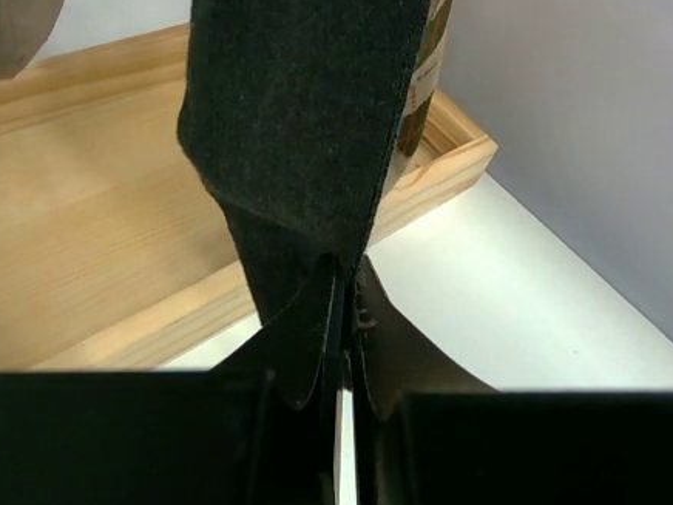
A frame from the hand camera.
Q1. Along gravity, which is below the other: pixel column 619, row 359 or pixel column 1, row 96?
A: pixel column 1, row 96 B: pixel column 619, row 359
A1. B

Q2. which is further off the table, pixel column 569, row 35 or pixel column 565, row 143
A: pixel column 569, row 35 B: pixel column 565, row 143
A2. A

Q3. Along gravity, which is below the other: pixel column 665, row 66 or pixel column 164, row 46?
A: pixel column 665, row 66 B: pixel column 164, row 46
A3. B

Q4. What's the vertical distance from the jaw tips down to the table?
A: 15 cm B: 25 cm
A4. B

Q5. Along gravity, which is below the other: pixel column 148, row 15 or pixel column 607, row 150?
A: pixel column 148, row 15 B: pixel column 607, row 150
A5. A

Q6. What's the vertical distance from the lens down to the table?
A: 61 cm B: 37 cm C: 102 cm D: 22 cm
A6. B

